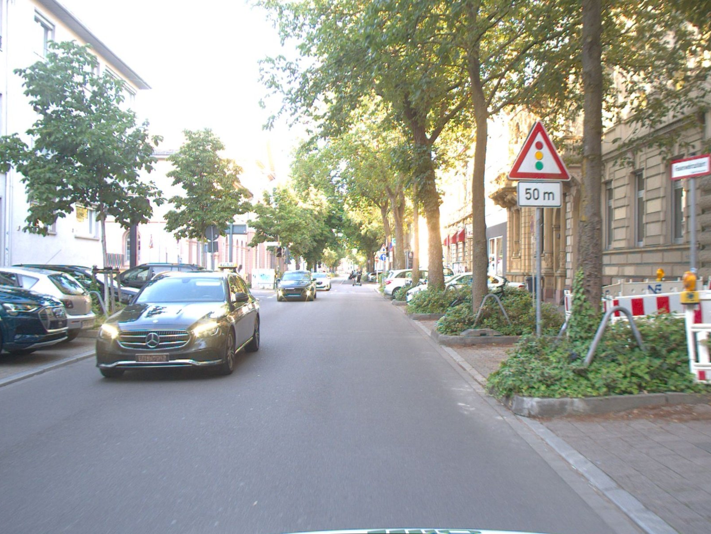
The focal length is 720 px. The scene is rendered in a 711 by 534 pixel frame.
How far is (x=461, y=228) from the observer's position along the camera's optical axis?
5423 cm

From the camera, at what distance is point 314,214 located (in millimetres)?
77653

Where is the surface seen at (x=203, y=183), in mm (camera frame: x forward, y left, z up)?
(28987, 6056, 3205)

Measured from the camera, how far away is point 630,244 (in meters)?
21.3

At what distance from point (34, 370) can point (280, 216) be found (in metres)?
46.2

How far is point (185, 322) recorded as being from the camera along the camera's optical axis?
392 inches

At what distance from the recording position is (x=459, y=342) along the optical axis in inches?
578

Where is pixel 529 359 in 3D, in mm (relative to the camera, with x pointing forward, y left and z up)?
(8708, -2134, -1082)

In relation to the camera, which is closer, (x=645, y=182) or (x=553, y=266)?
(x=645, y=182)

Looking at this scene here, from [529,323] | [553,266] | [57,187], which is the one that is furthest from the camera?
[553,266]

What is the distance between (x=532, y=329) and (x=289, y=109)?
7.10 m

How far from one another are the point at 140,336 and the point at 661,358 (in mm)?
6626

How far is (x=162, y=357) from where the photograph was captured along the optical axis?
990 cm

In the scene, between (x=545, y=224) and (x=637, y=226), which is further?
(x=545, y=224)

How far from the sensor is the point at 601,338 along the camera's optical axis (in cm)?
794

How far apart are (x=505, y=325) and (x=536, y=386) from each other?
300 inches

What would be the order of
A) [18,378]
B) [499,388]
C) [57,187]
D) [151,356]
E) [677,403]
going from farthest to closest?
1. [57,187]
2. [18,378]
3. [151,356]
4. [499,388]
5. [677,403]

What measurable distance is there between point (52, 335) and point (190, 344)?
132 inches

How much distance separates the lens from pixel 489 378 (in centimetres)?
1038

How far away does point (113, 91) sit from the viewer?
1761 cm

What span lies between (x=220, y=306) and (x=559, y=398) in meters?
5.49

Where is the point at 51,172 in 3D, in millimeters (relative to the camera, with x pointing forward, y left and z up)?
(16077, 6672, 1980)

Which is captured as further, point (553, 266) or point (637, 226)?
point (553, 266)
